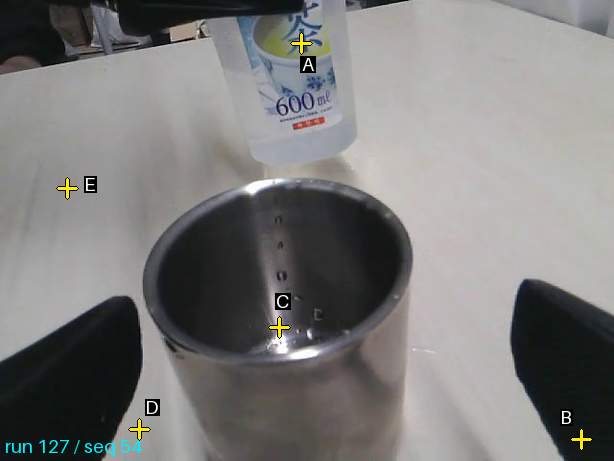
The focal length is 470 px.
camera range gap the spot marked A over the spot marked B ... 136 mm.
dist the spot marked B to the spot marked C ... 118 mm.
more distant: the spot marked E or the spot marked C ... The spot marked E.
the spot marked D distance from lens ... 180 mm.
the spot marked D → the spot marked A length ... 173 mm.
